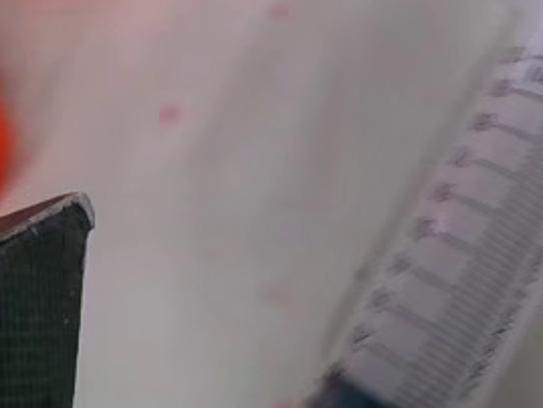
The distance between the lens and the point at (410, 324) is 16 cm.
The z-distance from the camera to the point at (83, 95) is 22 cm.
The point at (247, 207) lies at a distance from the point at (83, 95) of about 6 cm.
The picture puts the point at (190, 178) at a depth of 20 cm.
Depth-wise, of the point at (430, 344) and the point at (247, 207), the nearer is the point at (430, 344).
